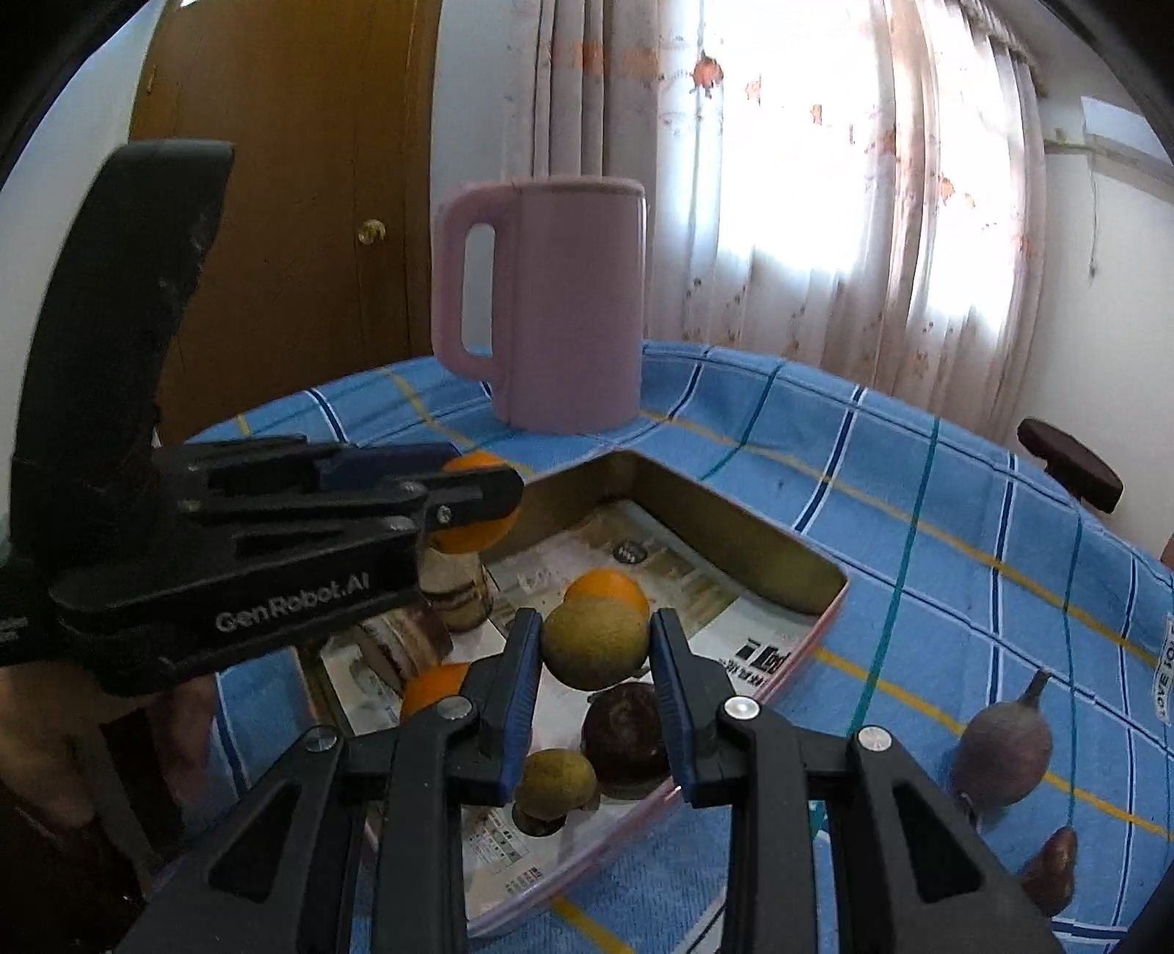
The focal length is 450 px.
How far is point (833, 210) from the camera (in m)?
0.907
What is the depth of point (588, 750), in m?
0.135
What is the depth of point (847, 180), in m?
0.861
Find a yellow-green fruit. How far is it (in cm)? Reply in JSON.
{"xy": [593, 641], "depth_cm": 10.6}
